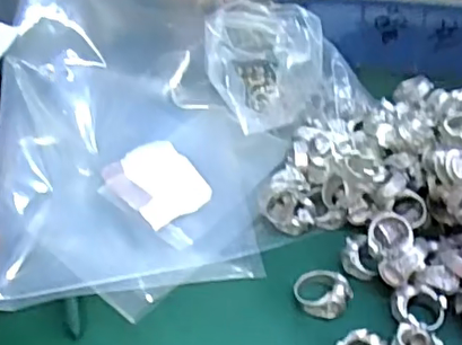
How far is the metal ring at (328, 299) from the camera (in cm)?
38.3
